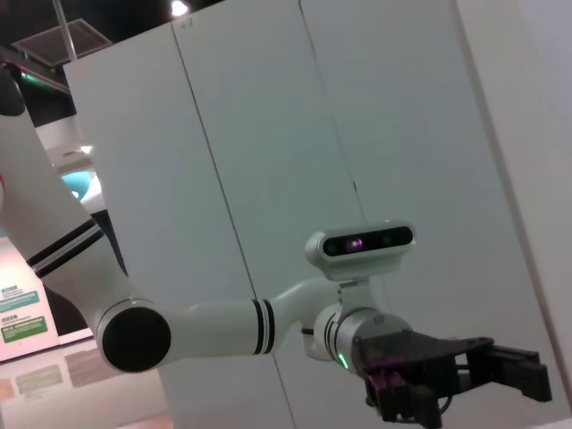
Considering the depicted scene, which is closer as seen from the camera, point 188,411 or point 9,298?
point 188,411

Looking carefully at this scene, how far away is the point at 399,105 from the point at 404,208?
0.875ft

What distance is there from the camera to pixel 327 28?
1.408 m

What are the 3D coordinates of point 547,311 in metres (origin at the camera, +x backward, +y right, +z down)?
(-1.348, 0.630, 0.235)

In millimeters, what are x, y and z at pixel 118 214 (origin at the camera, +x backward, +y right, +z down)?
(-1588, -508, -6)

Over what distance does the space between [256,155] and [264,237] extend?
228 millimetres

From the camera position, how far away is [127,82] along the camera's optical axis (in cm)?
152.9

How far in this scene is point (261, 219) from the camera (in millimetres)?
1496

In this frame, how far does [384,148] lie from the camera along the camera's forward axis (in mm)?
1404

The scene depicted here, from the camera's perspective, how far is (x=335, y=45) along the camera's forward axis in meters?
1.408

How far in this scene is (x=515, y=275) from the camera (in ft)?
4.475

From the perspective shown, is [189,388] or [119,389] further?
[119,389]

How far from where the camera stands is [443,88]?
1.358m

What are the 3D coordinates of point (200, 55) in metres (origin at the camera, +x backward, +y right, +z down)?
(-1.480, -0.249, -0.437)

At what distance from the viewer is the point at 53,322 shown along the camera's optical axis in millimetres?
5044

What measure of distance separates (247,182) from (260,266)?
0.783ft

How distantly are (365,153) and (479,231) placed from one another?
34.8 centimetres

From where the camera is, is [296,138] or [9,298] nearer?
[296,138]

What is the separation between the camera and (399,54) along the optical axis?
137.7cm

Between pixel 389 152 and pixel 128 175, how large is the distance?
0.742 m

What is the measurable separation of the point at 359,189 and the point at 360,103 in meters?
0.225
